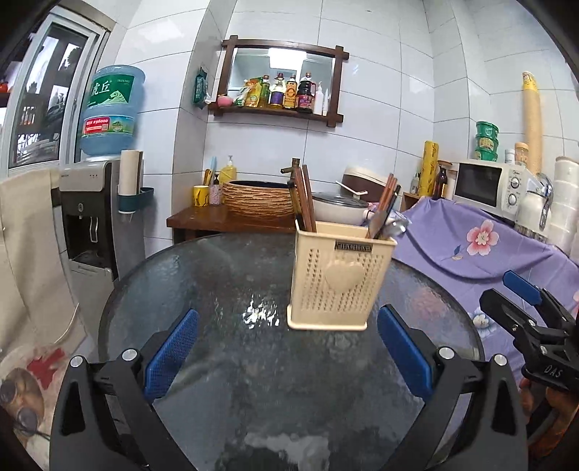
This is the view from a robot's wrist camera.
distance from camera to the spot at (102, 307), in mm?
701 mm.
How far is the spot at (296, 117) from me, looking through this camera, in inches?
44.6 in.
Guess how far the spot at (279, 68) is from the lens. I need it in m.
1.031 m.
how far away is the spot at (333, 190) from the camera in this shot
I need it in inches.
51.2 in.
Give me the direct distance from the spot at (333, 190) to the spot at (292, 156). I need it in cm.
31.7 cm.
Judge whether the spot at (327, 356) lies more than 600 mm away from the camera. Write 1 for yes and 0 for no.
0
